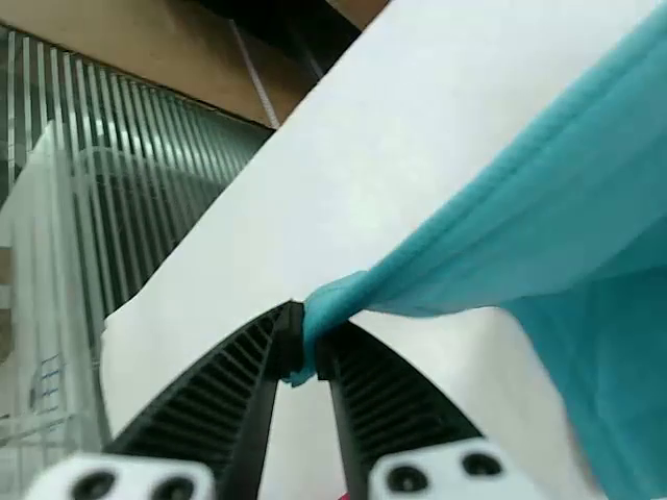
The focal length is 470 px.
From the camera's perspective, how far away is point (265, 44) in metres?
1.65

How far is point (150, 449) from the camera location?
0.265 feet

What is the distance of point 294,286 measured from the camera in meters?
0.38

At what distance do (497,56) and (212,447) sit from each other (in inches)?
11.50

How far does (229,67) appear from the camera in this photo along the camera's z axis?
4.487 ft

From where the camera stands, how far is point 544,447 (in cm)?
23.7

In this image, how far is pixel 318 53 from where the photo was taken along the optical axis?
180.5cm

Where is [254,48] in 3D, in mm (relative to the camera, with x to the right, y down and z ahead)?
(-259, -668, 1565)

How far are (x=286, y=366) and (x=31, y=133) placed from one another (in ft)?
2.91

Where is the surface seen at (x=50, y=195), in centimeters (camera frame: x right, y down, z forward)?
(-45.6, -8.8, 76.4)

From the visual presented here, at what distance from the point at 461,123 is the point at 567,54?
2.70 inches

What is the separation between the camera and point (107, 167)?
856 millimetres

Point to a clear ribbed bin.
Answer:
[63,240]

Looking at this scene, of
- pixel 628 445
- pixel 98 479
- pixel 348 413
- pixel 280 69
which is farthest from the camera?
pixel 280 69

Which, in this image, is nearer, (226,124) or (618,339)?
(618,339)

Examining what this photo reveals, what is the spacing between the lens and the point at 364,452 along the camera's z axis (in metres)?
0.08

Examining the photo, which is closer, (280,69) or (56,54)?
(56,54)

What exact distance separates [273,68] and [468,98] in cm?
140.5
